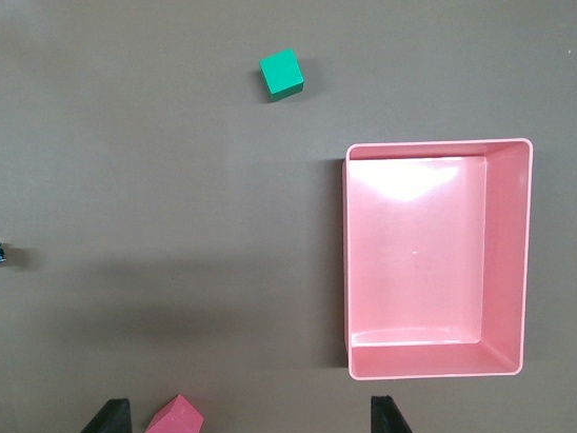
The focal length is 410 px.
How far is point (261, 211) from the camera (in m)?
0.641
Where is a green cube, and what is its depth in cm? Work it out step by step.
Location: (281, 73)
Endpoints: (265, 81), (299, 68)
Span in pixels = √((299 - 265)² + (81 - 68)²) = 36 px
Actual span ≈ 4.9 cm
Depth = focal length · actual span / span in pixels = 410 · 4.9 / 36 = 55.8 cm
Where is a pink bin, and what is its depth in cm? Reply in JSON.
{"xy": [436, 211], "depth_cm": 63.3}
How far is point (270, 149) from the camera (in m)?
0.628
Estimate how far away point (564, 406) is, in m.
0.671
